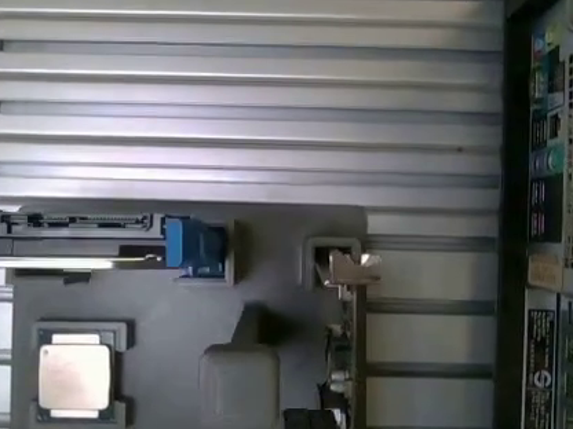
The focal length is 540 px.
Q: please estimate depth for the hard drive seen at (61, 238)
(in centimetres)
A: 18.2
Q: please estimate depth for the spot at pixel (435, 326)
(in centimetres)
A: 33.8
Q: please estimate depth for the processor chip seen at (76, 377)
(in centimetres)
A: 30.9
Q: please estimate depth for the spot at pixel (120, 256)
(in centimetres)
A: 18.1
